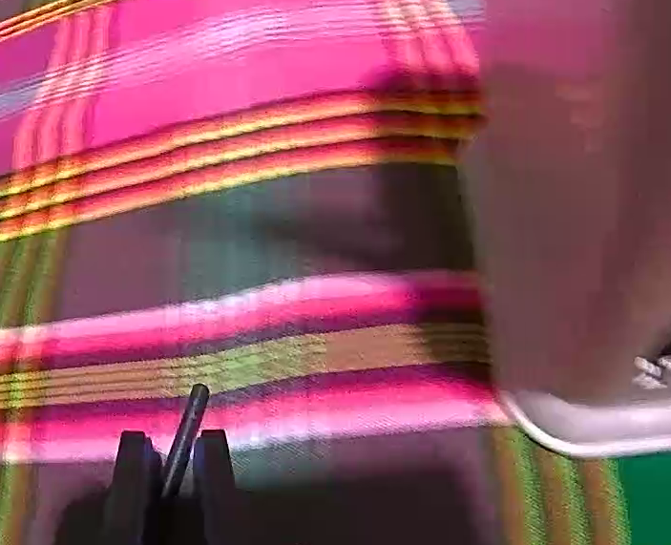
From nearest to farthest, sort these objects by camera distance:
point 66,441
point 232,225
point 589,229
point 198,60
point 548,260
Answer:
point 589,229 < point 548,260 < point 66,441 < point 232,225 < point 198,60

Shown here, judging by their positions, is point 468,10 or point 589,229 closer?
point 589,229

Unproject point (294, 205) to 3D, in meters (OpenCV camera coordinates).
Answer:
(-0.011, -0.018, 0.161)

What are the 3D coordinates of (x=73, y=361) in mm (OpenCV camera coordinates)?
(-67, 23, 139)

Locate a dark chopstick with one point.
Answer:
(187, 428)

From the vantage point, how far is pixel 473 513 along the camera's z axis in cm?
11.2

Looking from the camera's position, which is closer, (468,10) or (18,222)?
(18,222)

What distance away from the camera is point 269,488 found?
0.388 ft

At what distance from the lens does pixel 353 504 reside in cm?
11.5

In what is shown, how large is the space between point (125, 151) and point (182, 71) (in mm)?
44

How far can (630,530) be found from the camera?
10.6 centimetres

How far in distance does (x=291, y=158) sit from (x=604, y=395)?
108 mm

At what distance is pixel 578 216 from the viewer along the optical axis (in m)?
0.09

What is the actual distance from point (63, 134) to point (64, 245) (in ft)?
0.18

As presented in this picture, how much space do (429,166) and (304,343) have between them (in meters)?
0.06

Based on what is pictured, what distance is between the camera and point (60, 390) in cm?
13.5

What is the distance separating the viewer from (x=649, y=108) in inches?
2.33

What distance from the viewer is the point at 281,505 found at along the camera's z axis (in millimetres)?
116
